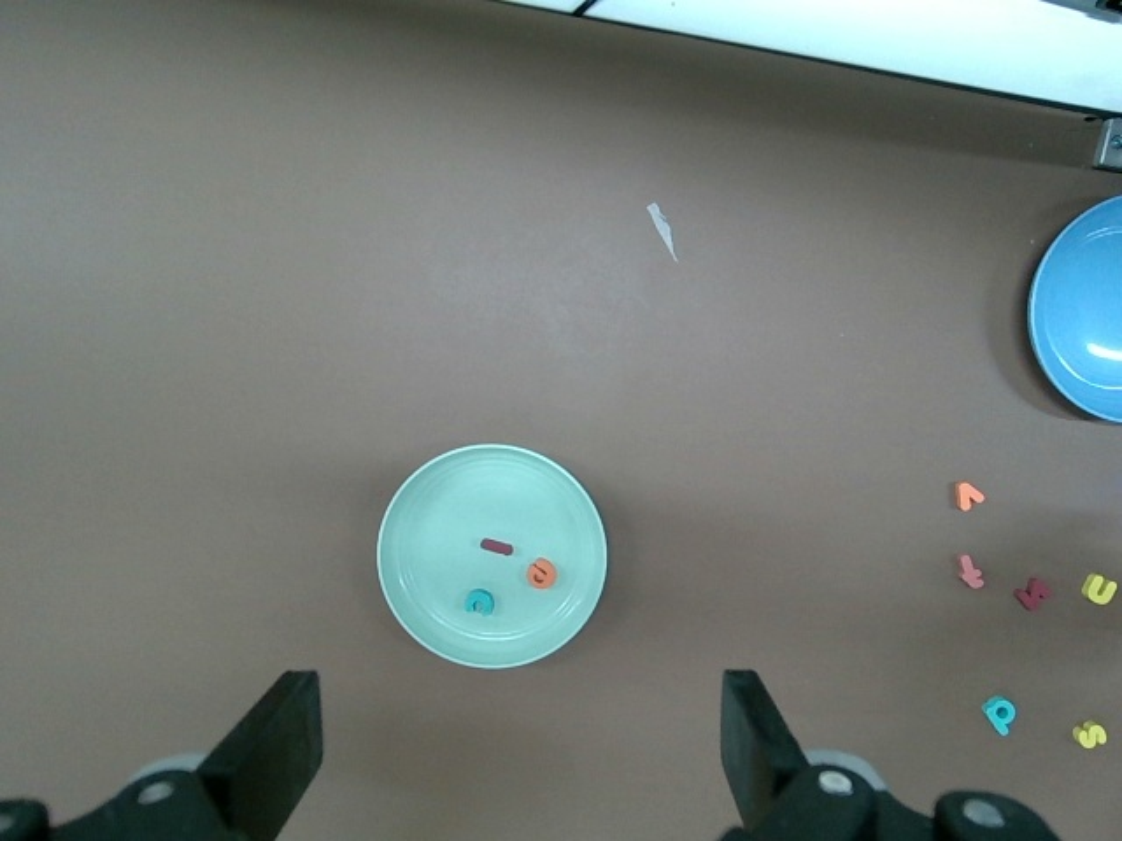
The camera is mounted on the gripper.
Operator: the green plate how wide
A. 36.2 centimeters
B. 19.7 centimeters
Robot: B
